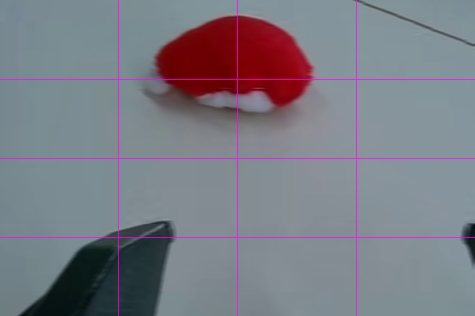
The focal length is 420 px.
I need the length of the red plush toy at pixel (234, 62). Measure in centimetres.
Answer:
The true length of the red plush toy at pixel (234, 62), not its pixel size, is 8.1 centimetres.
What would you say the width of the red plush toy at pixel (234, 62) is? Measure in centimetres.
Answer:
The red plush toy at pixel (234, 62) is roughly 4.9 centimetres across.
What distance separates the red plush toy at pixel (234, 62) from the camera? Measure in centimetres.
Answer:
The depth of the red plush toy at pixel (234, 62) is 20.5 centimetres.
